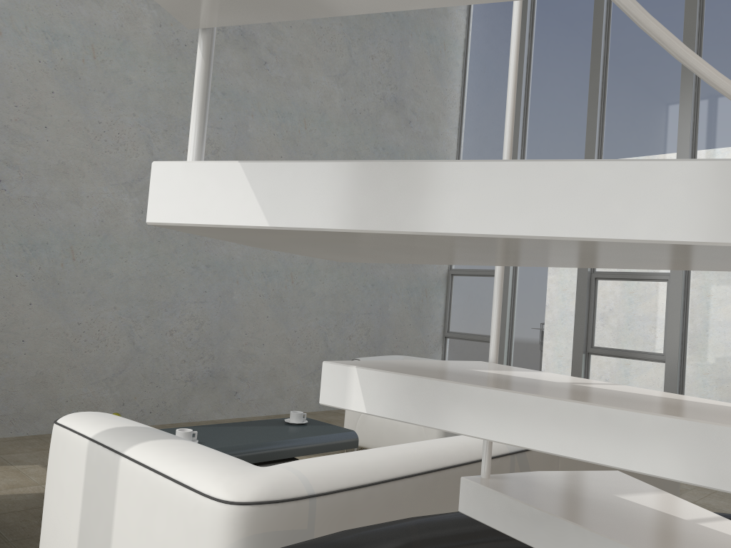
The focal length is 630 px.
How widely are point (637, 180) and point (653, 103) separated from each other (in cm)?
662

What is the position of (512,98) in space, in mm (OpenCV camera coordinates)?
(263, -314, 1131)

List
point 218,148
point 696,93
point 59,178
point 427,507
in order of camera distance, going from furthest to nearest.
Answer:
point 696,93 → point 218,148 → point 59,178 → point 427,507

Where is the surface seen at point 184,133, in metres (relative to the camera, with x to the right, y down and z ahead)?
(-1.49, -1.15, 5.21)

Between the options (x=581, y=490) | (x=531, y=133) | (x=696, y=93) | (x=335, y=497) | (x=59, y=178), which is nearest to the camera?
(x=581, y=490)

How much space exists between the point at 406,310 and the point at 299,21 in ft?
10.7

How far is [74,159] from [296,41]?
247cm

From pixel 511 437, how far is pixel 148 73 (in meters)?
4.99

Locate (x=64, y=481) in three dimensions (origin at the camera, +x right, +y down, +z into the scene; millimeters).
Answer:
(-823, 567, 1731)

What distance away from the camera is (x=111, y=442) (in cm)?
159

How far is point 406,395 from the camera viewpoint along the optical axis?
0.79 metres

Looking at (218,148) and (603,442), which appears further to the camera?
(218,148)

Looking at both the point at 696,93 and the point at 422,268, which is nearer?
the point at 696,93

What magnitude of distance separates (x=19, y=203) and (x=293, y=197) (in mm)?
4463

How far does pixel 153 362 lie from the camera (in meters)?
5.06

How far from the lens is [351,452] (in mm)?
1588

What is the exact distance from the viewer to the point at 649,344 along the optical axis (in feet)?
20.0

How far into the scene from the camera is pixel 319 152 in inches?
247

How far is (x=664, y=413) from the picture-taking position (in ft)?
2.00

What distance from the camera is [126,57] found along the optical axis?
485 centimetres

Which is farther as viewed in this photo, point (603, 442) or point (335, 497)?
point (335, 497)

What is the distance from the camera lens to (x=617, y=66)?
21.6 feet

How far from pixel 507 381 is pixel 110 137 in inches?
183
